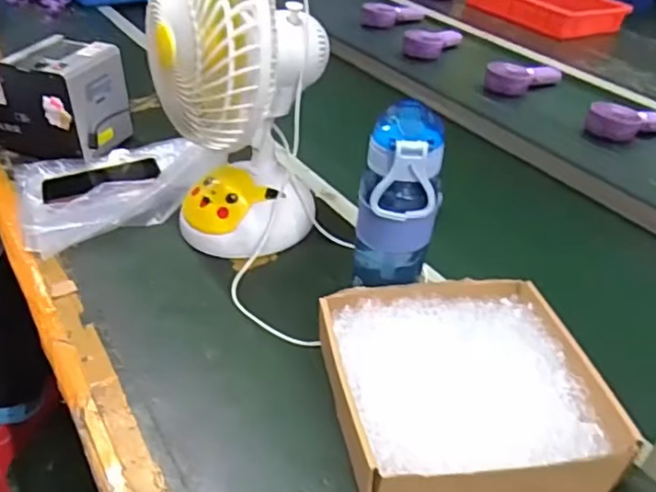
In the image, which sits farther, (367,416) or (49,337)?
(49,337)

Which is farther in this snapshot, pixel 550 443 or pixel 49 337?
pixel 49 337

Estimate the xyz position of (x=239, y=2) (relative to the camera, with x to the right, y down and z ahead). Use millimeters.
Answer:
(-81, -217, 550)

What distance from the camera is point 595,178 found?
1.035 metres

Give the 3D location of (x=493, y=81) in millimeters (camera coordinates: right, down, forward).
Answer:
(323, -323, 1264)

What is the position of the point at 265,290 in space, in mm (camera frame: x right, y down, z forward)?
(-79, 56, 750)

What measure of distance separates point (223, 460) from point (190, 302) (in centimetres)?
20.8

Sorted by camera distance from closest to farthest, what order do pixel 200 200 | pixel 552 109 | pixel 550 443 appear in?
pixel 550 443 → pixel 200 200 → pixel 552 109

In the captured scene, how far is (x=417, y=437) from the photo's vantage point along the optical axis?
48.4 centimetres

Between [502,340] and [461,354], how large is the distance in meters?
0.041

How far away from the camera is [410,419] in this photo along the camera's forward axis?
0.504 m

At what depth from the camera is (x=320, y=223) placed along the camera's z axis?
2.588 feet

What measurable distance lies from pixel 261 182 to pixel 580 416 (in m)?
0.429

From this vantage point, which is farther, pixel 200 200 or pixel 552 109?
pixel 552 109

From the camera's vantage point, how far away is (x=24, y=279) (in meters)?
0.669

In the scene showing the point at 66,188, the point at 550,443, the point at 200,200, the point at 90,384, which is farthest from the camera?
the point at 66,188

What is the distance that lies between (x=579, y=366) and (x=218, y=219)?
0.408 meters

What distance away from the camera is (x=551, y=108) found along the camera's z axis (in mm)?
1209

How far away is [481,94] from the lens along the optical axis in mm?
1243

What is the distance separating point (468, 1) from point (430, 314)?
140.3 cm

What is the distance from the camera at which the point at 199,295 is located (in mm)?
671

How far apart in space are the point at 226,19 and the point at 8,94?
0.462m

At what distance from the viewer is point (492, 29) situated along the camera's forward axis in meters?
1.673
